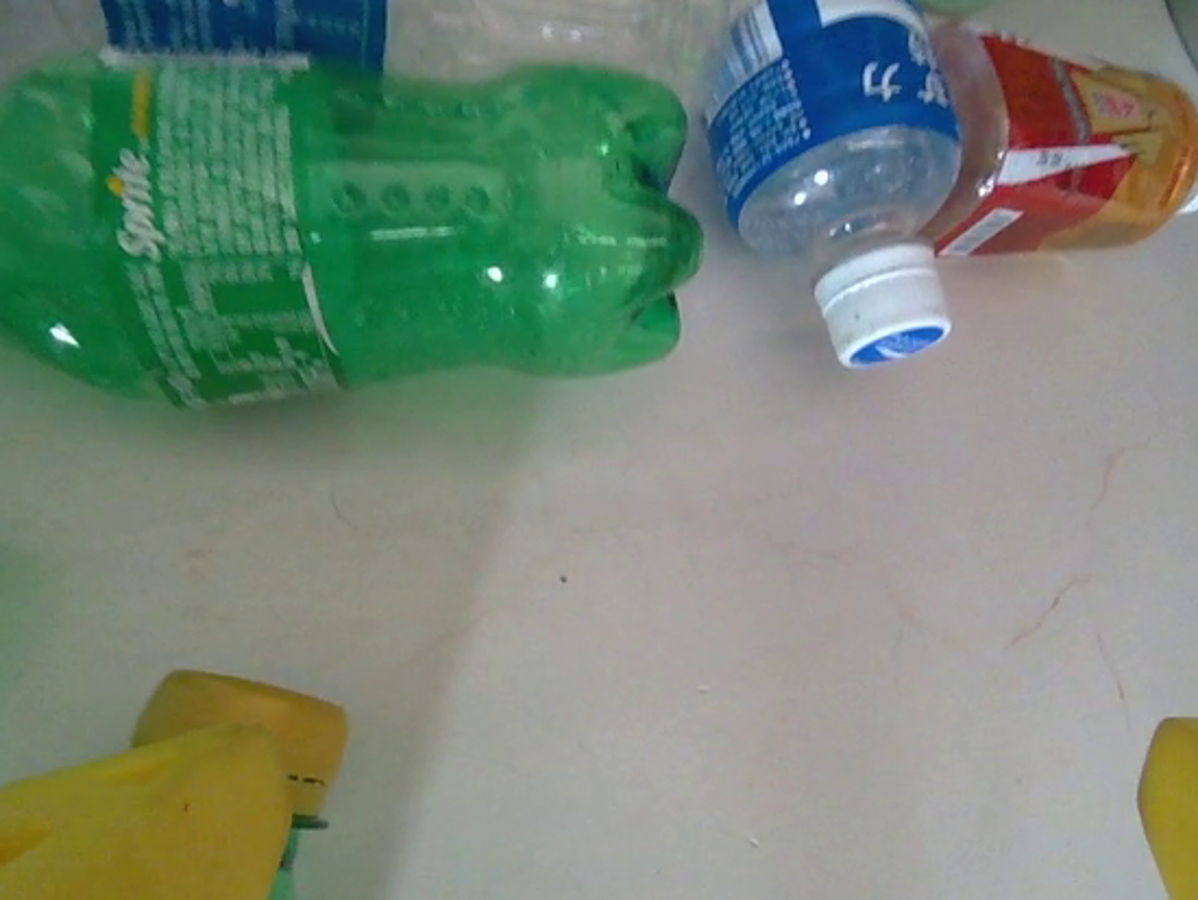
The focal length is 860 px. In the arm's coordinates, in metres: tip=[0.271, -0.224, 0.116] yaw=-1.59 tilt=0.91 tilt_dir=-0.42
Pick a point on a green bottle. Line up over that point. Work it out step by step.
Green bottle: pixel (229, 229)
Where the gripper would land: (496, 773)
Error right in the image ≈ -0.062 m
Error up in the image ≈ 0.079 m
Image right, in the arm's axes = (cos(yaw), sin(yaw)) = (cos(-1.59), sin(-1.59)) = (-0.019, -1.000)
Image up, in the arm's axes = (-sin(yaw), cos(yaw)) = (1.000, -0.019)
Move = error right * image right + error up * image up = -0.062 * (-0.019, -1.000) + 0.079 * (1.000, -0.019) = (0.080, 0.060) m
New position = tip + move = (0.271, -0.224) + (0.080, 0.060) = (0.351, -0.164) m
Distance to move = sqrt(0.080^2 + 0.060^2) = 0.100 m
Lined up before moving (within 0.02 m)? 0.100 >= 0.02, so no
